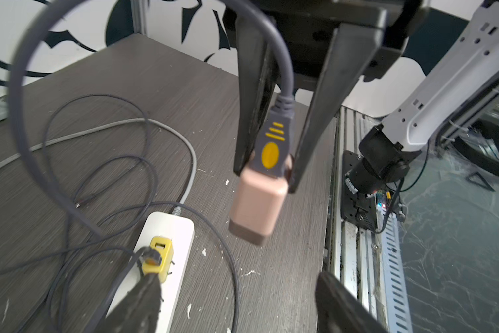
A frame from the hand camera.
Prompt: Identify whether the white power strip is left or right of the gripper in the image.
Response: left

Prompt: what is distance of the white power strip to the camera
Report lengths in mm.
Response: 336 mm

